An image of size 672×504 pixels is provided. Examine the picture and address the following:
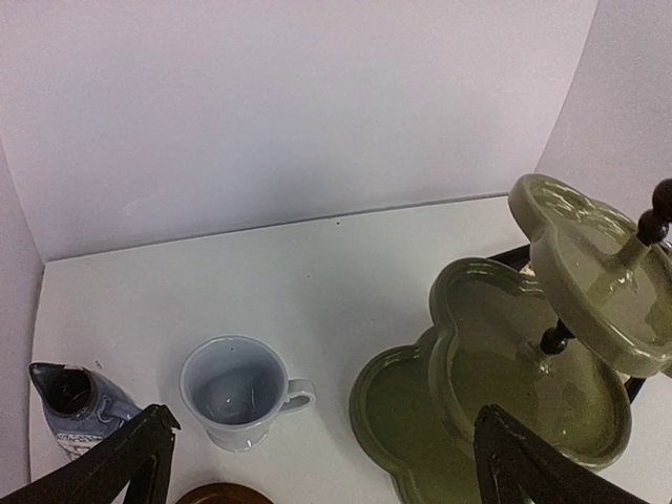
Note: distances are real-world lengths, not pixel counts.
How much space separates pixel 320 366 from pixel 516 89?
675 mm

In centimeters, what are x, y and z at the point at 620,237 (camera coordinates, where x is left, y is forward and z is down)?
(-25.6, 23.9, -0.7)

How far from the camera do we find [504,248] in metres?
0.640

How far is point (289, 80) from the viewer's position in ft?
1.479

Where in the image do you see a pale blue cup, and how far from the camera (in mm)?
[233, 392], 313 mm

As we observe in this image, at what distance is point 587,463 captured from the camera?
0.183 meters

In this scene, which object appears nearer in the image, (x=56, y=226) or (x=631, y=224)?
(x=631, y=224)

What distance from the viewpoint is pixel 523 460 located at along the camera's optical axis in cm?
6.5

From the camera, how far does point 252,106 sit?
0.455m

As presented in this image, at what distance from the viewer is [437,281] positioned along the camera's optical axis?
311 mm

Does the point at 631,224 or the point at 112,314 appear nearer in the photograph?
the point at 631,224

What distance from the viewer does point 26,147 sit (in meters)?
0.335

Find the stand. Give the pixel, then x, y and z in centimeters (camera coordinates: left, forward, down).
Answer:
(525, 347), at (-17.6, 27.5, 8.9)

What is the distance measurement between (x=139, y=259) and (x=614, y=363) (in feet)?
1.759

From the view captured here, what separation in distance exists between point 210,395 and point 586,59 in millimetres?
1037

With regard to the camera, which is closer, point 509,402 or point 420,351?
point 509,402

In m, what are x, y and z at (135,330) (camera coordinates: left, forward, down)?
(0.229, 0.381, 0.101)

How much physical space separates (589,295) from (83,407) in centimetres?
36.6

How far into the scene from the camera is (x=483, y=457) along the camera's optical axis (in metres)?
0.085
